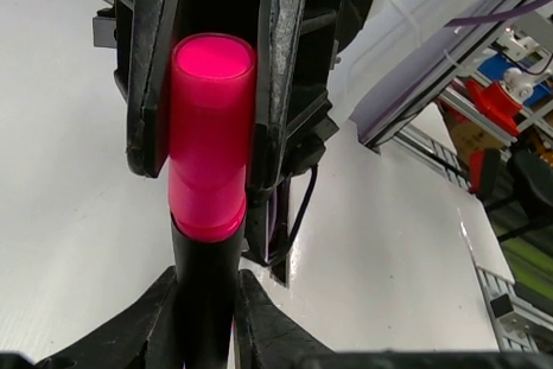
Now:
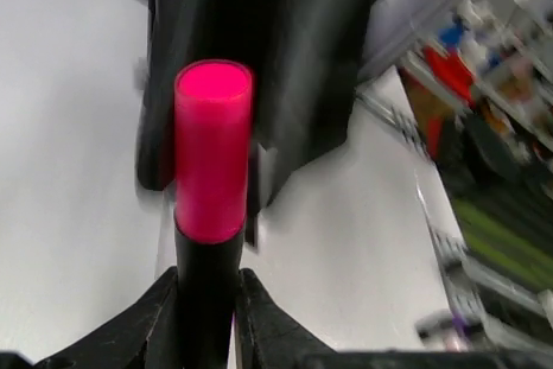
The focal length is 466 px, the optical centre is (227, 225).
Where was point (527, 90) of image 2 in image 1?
out of view
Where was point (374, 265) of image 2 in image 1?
[412, 303]
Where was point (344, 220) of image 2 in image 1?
[380, 255]
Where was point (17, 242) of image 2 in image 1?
[40, 274]
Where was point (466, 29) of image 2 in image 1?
[509, 59]
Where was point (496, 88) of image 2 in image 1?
[546, 118]
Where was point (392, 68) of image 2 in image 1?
[432, 104]
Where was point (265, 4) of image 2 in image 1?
moved
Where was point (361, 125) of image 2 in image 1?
[397, 159]
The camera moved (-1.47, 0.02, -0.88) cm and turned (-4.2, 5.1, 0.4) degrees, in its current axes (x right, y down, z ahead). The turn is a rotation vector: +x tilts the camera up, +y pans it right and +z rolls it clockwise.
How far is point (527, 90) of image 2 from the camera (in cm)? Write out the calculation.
Same point in image 1: out of view, so can't triangulate
Depth: about 271.9 cm
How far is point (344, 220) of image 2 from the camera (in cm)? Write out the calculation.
Same point in image 1: (380, 255)
Lens distortion: small
Corrected for the turn = (380, 255) rotated by (4.2, -5.1, -0.4) degrees = (335, 220)
Shift in x = 335 - 344 = -9 px, too small to triangulate
Depth: about 65.5 cm
